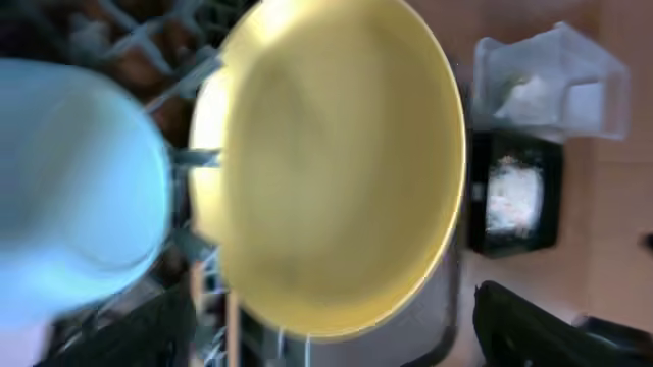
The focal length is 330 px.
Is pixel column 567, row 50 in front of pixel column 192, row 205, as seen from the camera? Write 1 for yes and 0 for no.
0

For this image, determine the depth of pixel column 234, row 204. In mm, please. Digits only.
235

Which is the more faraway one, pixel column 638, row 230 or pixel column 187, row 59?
pixel column 638, row 230

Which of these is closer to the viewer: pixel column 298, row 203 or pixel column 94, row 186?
pixel column 94, row 186

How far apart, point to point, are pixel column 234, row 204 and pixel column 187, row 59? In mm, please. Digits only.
106

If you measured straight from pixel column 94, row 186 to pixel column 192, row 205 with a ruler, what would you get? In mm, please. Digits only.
110

